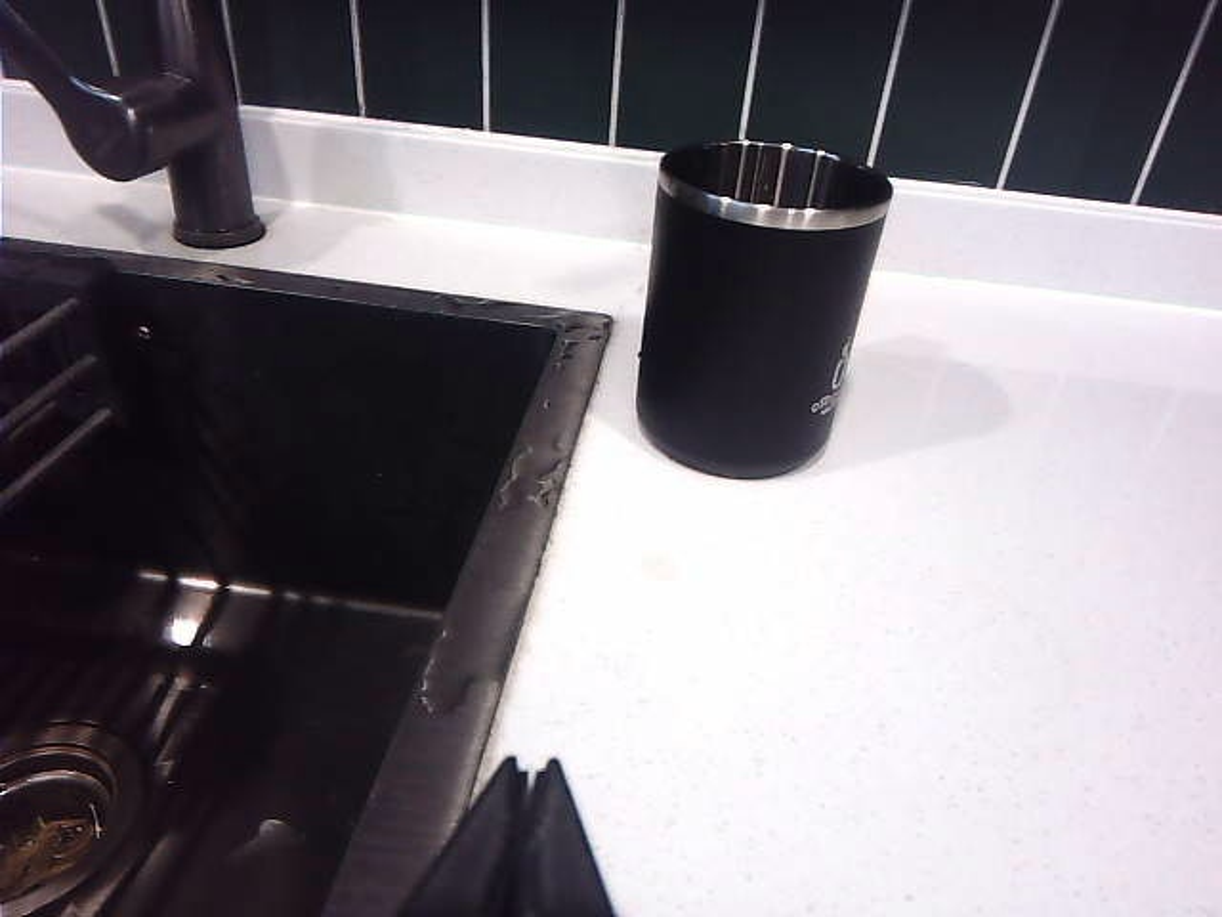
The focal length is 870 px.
In camera coordinates, the sink has a depth of 480 millimeters.
The span of the matt black mug along its longest direction is 134 millimeters.
From the image, the width of the matt black mug is estimated at 79 millimeters.
The vector from the sink at (342,438) to the matt black mug at (762,314) has a length of 273 millimeters.
Seen from the camera, the matt black mug lies at a depth of 303 millimeters.
